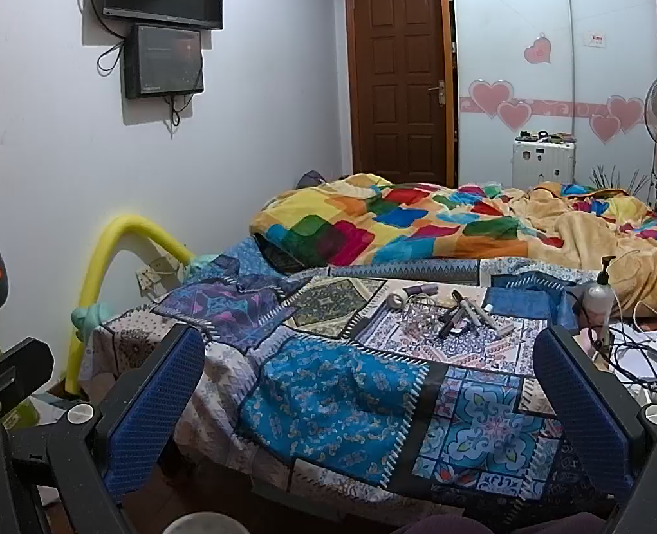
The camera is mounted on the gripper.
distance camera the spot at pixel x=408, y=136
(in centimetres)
309.1 centimetres
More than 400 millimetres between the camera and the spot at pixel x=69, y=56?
yes
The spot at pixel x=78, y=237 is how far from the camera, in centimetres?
119.3 centimetres
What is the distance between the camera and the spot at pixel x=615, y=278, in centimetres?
73.5 centimetres
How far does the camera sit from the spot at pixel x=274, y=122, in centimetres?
230.1 centimetres
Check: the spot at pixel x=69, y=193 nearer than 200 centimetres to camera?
yes
